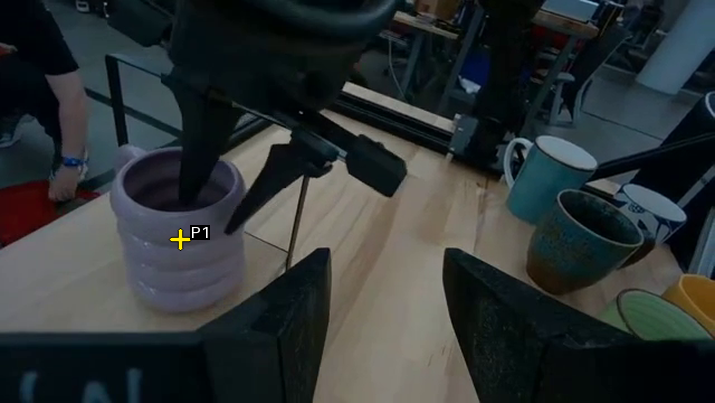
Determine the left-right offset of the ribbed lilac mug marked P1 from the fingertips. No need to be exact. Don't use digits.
twelve centimetres to the left
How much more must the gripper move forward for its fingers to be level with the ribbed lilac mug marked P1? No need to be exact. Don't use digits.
eleven centimetres
